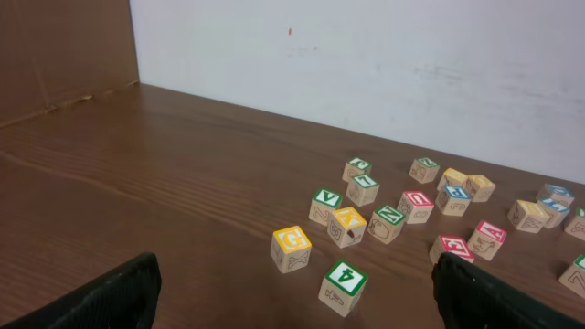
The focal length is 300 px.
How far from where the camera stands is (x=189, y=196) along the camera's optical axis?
37.1 centimetres

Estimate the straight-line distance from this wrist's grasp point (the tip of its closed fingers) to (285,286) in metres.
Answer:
0.20

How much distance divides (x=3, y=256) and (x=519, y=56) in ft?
2.38

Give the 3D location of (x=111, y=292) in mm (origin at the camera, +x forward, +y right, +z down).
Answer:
(71, -44, 31)

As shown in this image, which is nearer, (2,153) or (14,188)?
(14,188)

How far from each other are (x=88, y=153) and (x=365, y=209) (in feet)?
1.31

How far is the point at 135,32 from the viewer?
2.110 ft

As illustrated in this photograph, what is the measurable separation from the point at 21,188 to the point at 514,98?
2.434 ft

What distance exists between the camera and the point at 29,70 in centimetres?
46.8

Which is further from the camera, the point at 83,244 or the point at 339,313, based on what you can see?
the point at 83,244

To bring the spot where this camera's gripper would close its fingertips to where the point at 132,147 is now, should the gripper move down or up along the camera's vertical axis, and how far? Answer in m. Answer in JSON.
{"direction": "up", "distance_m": 0.060}

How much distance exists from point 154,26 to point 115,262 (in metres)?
0.54

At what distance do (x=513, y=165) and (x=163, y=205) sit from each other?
0.62m

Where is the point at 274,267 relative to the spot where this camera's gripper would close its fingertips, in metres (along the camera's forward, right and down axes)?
(0.203, -0.019, 0.069)

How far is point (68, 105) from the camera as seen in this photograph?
541mm

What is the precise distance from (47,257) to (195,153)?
230mm

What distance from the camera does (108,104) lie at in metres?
0.57

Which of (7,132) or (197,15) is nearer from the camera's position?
(7,132)

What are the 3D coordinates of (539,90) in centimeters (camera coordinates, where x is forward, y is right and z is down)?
(50.4, 42.0, -12.7)

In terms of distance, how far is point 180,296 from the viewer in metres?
0.26

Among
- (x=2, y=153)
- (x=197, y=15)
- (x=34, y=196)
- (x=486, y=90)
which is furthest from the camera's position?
(x=197, y=15)

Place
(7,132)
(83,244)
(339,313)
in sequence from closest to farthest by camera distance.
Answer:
(339,313) < (83,244) < (7,132)

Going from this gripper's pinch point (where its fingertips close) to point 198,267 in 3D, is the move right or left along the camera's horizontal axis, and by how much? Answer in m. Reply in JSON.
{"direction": "left", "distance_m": 0.092}

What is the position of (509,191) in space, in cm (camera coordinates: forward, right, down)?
(48.9, 35.7, 4.4)

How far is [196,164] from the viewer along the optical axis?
1.428 ft

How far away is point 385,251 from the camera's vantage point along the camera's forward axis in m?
0.34

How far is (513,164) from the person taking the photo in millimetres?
570
